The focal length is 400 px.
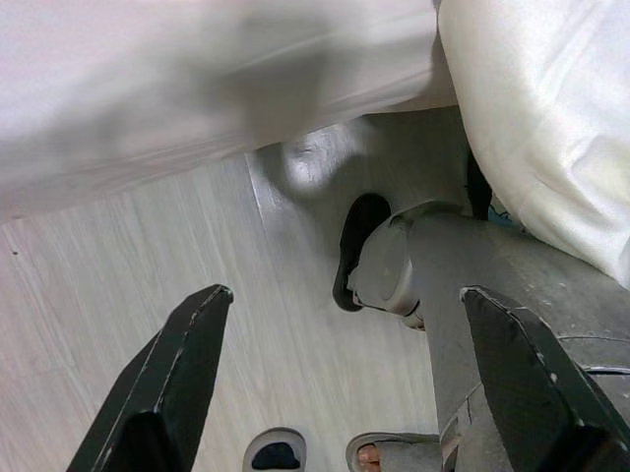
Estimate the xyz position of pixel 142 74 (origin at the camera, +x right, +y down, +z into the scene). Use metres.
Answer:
(-0.073, -0.066, 0.167)

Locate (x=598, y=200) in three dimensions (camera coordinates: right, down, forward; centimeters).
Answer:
(10.9, -1.2, 15.4)

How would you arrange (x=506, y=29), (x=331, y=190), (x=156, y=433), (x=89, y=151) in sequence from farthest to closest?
(x=331, y=190)
(x=89, y=151)
(x=506, y=29)
(x=156, y=433)

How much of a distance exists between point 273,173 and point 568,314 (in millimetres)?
508

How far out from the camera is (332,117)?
228mm

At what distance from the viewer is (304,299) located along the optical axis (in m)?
0.653

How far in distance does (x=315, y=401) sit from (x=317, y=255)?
26.3 cm

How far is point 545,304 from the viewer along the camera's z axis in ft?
0.461

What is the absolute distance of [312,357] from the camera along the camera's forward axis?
0.675m

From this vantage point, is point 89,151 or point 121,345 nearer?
point 89,151

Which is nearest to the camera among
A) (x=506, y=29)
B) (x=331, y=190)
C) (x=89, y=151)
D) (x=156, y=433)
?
(x=156, y=433)

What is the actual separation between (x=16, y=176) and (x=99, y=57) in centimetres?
7.6

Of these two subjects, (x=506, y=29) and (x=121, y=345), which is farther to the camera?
(x=121, y=345)

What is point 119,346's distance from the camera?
0.651 m

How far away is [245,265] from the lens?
63.2 centimetres

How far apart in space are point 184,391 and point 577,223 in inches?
6.28

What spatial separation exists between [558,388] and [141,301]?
0.656 meters

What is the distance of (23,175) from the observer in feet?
0.625

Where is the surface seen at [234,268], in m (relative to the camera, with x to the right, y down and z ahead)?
(-0.130, 0.057, 0.632)

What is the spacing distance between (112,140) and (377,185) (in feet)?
1.567

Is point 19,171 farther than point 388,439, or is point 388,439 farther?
point 388,439

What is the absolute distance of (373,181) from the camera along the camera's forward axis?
0.619 metres

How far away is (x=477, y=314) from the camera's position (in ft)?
0.341
